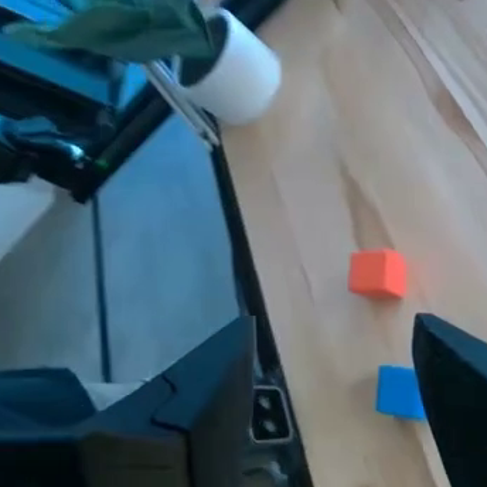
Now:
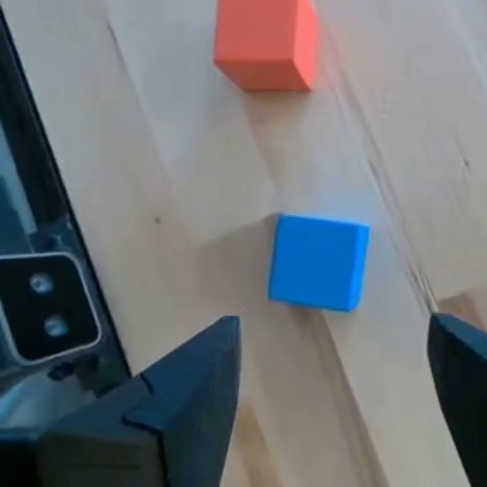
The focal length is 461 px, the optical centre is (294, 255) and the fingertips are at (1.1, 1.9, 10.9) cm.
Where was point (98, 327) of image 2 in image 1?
[290, 430]
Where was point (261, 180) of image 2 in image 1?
[379, 347]
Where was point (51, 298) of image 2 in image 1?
[268, 410]
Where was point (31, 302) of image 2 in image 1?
[259, 411]
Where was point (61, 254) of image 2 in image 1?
[274, 388]
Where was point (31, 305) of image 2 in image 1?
[259, 412]
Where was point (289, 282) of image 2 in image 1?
[388, 402]
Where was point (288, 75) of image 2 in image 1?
[386, 293]
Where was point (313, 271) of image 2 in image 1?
[398, 393]
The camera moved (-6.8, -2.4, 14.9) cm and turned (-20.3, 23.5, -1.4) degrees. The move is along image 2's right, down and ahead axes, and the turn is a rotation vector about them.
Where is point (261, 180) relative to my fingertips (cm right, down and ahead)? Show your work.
Match in image 1: (379, 347)
Lens distortion: small
Without the rotation = (379, 347) rotated by (20.3, -23.5, 1.4) degrees = (185, 179)
Shift in x = 185 - 261 = -76 px
Pixels from centre = 185 - 294 = -109 px
Depth = (focal length × move right - pixels from centre × move ahead) / shift = (461 × (-6.8) - (-109) × 14.9) / (-76) = (-3134.8 - (-1624.1)) / (-76) = -1510.7 / (-76) = 19.9 cm
Right of the camera = (x - centre x) × depth / focal length = (261 - 294) × 19.9 / 461 = -1.4 cm
Down from the camera = (y - centre y) × depth / focal length = (180 - 255) × 19.9 / 461 = -3.2 cm
From the fingertips = (right, down, depth) - fingertips = (-1.4, -3.2, 19.9) - (1.1, 1.9, 10.9) = (-2.5, -5.1, 9.0) cm
Between the fingers? no
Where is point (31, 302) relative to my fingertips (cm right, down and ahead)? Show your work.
Match in image 1: (259, 411)
Lens distortion: small
Without the rotation = (259, 411) rotated by (20.3, -23.5, 1.4) degrees = (55, 245)
Shift in y = 245 - 302 = -57 px
Pixels from centre = 245 - 255 = -10 px
Depth = (focal length × move down - pixels from centre × move ahead) / shift = (461 × (-2.4) - (-10) × 14.9) / (-57) = (-1106.4 - (-149)) / (-57) = -957.4 / (-57) = 16.8 cm
Right of the camera = (x - centre x) × depth / focal length = (31 - 294) × 16.8 / 461 = -9.6 cm
Down from the camera = (y - centre y) × depth / focal length = (302 - 255) × 16.8 / 461 = 1.7 cm
From the fingertips = (right, down, depth) - fingertips = (-9.6, 1.7, 16.8) - (1.1, 1.9, 10.9) = (-10.7, -0.2, 5.9) cm
Between the fingers? no
